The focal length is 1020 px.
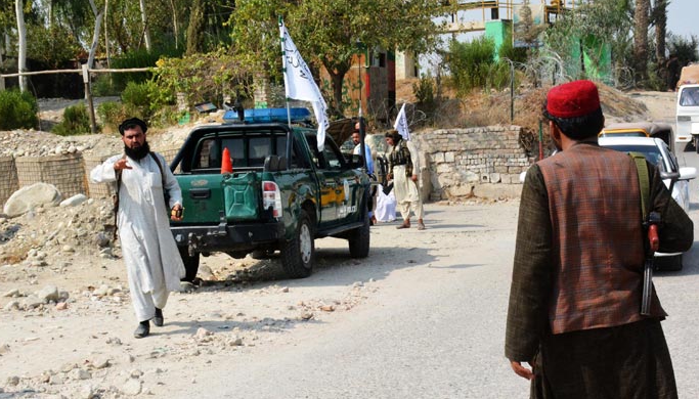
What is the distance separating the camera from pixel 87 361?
7750mm

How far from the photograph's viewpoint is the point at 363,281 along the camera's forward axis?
1174 cm

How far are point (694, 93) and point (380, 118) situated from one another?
11.4m

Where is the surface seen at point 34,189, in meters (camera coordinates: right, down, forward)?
(-5.65, -0.17, 18.29)

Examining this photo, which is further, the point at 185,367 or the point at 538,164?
the point at 185,367

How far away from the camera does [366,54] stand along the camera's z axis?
24497 mm

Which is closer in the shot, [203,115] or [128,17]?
[203,115]

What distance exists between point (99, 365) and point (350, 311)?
116 inches

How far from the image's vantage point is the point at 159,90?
2815cm

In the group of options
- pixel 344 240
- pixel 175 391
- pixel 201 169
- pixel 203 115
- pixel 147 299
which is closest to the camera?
pixel 175 391

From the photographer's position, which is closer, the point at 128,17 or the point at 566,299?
the point at 566,299

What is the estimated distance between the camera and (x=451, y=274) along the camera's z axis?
12.0 meters

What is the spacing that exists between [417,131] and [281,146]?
14.7 meters

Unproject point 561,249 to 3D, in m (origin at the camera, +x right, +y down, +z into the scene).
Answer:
(0.79, 0.19, 3.81)

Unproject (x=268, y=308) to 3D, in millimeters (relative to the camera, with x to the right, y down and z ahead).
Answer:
(-800, 1079, 10102)

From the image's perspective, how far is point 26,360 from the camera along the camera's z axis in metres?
7.96

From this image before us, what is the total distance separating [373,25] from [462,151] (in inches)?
158

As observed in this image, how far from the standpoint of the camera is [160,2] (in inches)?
2376

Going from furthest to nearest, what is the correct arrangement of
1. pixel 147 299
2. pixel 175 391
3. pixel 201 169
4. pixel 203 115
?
pixel 203 115 > pixel 201 169 > pixel 147 299 > pixel 175 391

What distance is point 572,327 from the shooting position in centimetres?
377

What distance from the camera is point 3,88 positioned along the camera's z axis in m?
35.5

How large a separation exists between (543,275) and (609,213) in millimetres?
340

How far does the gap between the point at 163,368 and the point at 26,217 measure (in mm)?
10749
